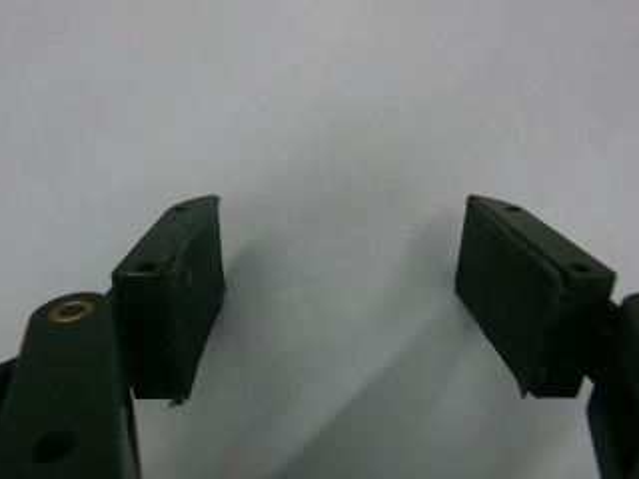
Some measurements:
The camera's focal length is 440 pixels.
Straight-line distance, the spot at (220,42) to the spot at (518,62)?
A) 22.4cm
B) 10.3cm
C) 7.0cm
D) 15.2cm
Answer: B
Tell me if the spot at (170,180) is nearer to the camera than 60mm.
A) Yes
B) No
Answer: B
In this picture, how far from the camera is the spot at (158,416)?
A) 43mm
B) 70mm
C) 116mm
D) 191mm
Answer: C
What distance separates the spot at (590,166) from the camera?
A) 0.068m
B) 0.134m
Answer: B
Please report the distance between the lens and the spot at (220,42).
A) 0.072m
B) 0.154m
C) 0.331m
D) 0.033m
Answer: B
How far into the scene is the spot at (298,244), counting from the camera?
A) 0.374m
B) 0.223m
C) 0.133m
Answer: C
